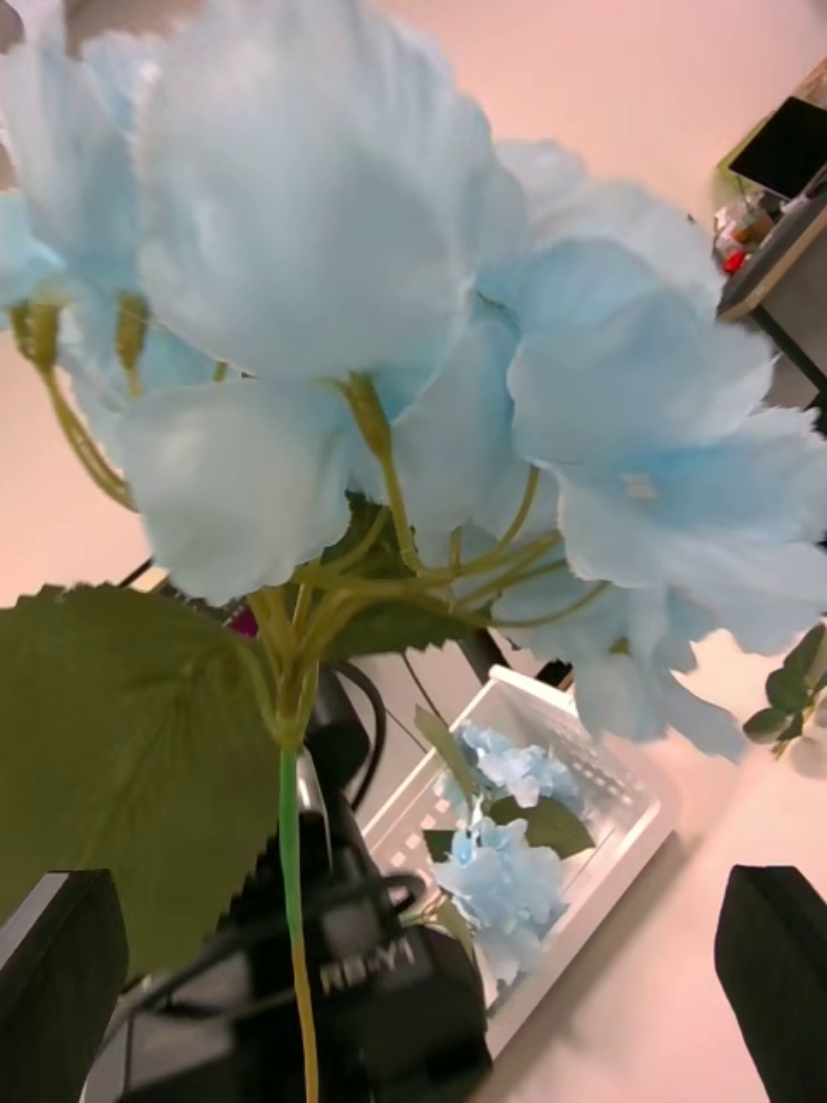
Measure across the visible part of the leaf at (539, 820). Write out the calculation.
Real span ≈ 8.0 cm
Endpoints: (506, 798), (584, 849)
Span in the image = sqrt((584 - 506)^2 + (849 - 798)^2) = 93 px
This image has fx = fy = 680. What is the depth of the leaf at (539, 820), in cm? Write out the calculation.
Depth = focal length * real span / span in the image = 680 * 8.0 / 93 = 58.5 cm
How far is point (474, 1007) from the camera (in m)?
0.206
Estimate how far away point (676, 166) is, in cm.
232.8
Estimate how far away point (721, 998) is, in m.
0.411
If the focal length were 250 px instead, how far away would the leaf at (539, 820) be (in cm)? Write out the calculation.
Depth = focal length * real span / span in the image = 250 * 8.0 / 93 = 21.5 cm
